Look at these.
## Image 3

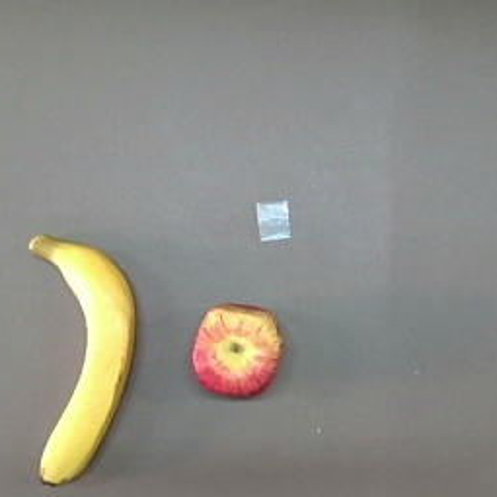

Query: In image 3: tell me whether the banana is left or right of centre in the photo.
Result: left
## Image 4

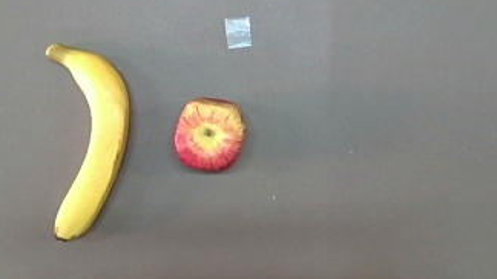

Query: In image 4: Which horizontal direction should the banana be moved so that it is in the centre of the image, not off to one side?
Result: right
